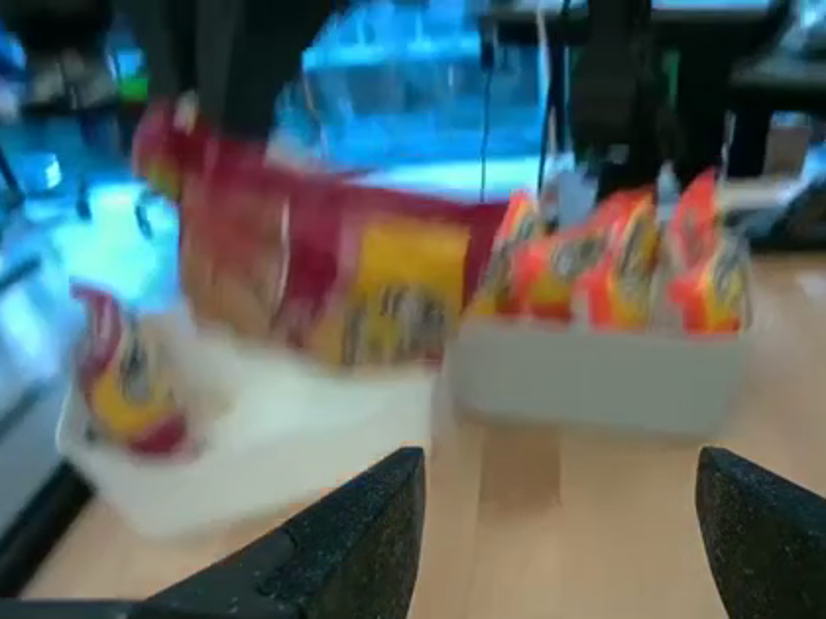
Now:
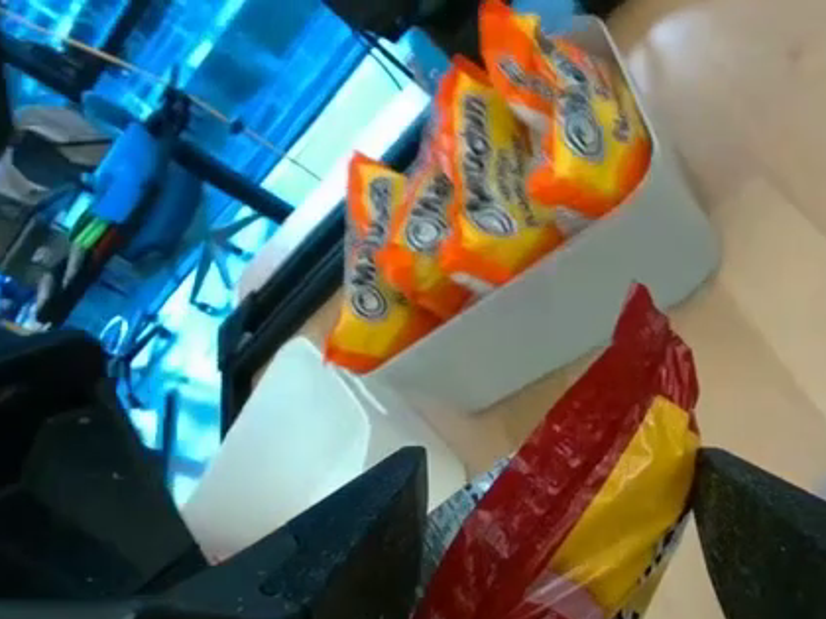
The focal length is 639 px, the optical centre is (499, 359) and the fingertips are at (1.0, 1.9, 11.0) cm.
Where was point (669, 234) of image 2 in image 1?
[712, 382]
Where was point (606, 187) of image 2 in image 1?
[711, 318]
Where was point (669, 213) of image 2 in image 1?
[725, 368]
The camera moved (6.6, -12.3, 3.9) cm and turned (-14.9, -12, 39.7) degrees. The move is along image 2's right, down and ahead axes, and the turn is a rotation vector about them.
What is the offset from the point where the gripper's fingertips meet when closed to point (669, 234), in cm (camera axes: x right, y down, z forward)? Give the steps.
Match in image 1: (712, 382)
Lens distortion: small
Corrected for the turn = (712, 382) rotated by (14.9, 12, -39.7) degrees = (779, 4)
Shift in y = 4 − 234 = -230 px
Pixels from centre = 4 − 359 = -355 px
Depth = (focal length × move down − pixels from centre × move ahead) / shift = (639 × (-12.3) − (-355) × 3.9) / (-230) = (-7859.7 − (-1384.5)) / (-230) = -6475.2 / (-230) = 28.2 cm
Right of the camera = (x − centre x) × depth / focal length = (669 − 499) × 28.2 / 639 = 7.5 cm
Down from the camera = (y − centre y) × depth / focal length = (234 − 359) × 28.2 / 639 = -5.5 cm
Offset = (right, down, depth) − fingertips = (7.5, -5.5, 28.2) − (1.0, 1.9, 11.0) = (6.5, -7.4, 17.2) cm
Would the fingertips close on that exact spot? no
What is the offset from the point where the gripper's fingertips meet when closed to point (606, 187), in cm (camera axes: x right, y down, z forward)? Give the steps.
Match in image 1: (711, 318)
Lens distortion: small
Corrected for the turn = (711, 318) rotated by (14.9, 12, -39.7) degrees = (734, -58)
Shift in y = -58 − 187 = -245 px
Pixels from centre = -58 − 359 = -417 px
Depth = (focal length × move down − pixels from centre × move ahead) / shift = (639 × (-12.3) − (-417) × 3.9) / (-245) = (-7859.7 − (-1626.3)) / (-245) = -6233.4 / (-245) = 25.4 cm
Right of the camera = (x − centre x) × depth / focal length = (606 − 499) × 25.4 / 639 = 4.3 cm
Down from the camera = (y − centre y) × depth / focal length = (187 − 359) × 25.4 / 639 = -6.8 cm
Offset = (right, down, depth) − fingertips = (4.3, -6.8, 25.4) − (1.0, 1.9, 11.0) = (3.3, -8.7, 14.4) cm
Would the fingertips close on that exact spot? no
